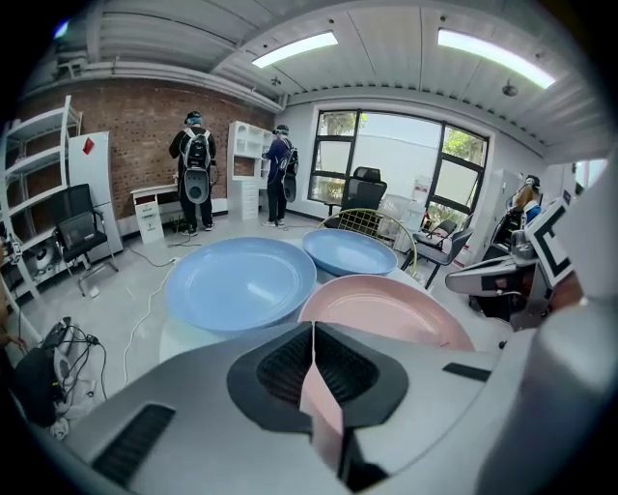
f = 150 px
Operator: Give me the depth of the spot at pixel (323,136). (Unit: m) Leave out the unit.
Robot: 2.79
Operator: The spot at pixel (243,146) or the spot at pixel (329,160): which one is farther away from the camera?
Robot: spot at pixel (329,160)
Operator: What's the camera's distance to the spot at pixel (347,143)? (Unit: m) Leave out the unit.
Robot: 2.64
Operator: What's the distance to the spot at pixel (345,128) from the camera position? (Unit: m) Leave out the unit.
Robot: 2.52
